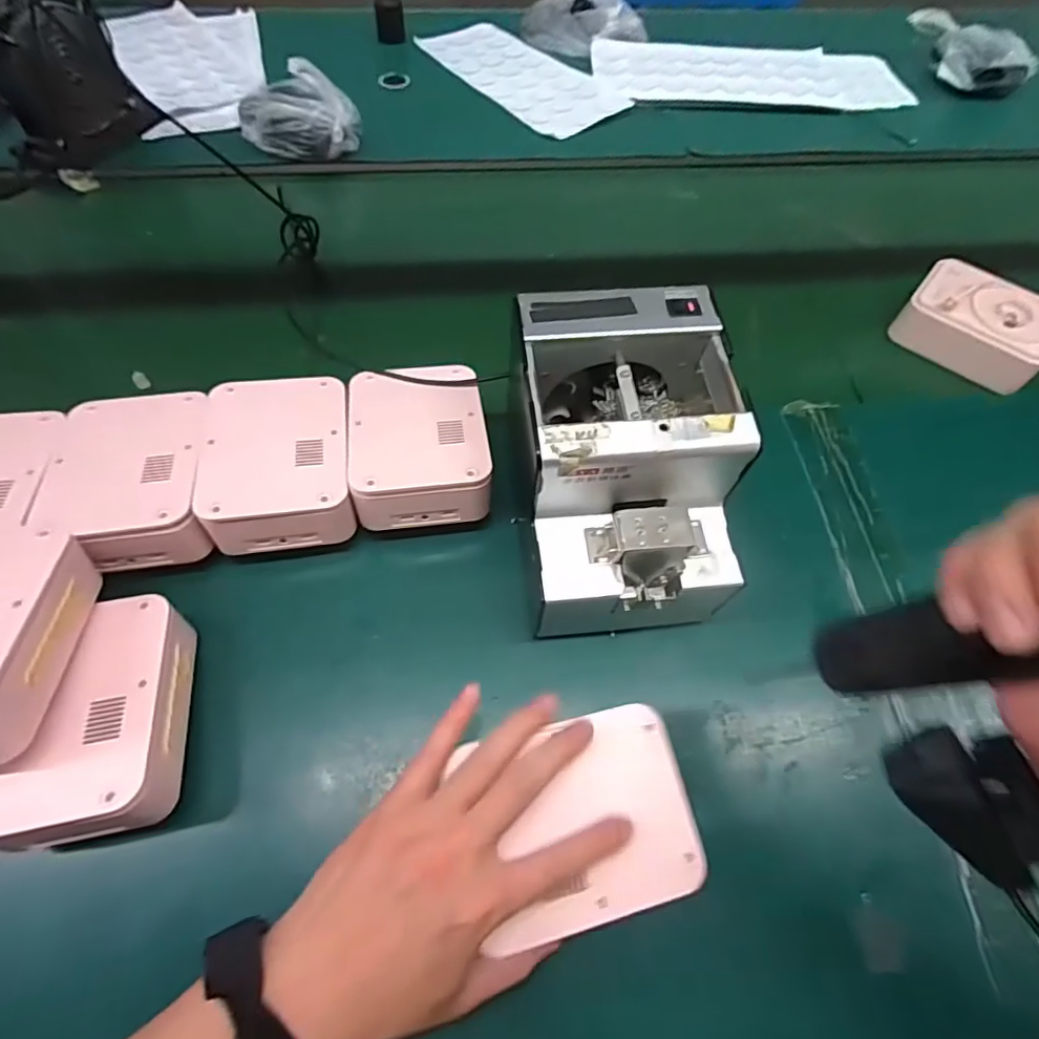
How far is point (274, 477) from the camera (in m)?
0.406
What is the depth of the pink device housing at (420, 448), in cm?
44.1
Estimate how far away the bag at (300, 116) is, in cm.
67.0
